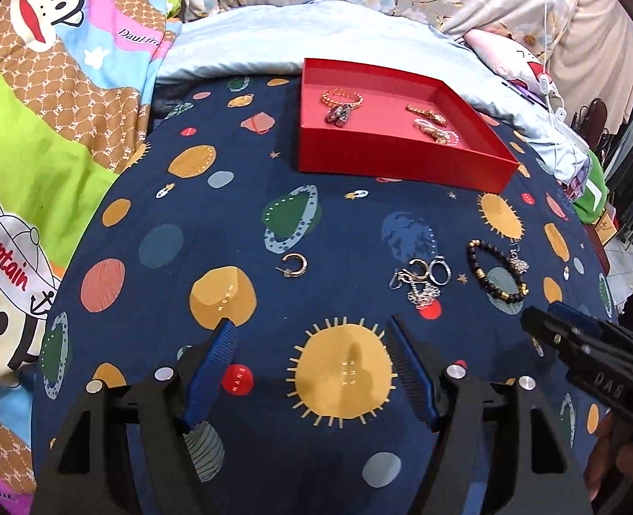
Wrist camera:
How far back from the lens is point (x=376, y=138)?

The camera is 203 mm from point (x=376, y=138).

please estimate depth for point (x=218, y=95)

Roughly 334 mm from the viewpoint.

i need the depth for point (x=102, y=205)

Approximately 202 mm.

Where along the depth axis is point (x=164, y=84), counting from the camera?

338 mm from the camera.

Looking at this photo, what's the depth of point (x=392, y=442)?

I'd say 128 mm.

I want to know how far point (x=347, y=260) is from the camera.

Around 194 mm.

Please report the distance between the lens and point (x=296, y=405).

I'd estimate 138 mm.

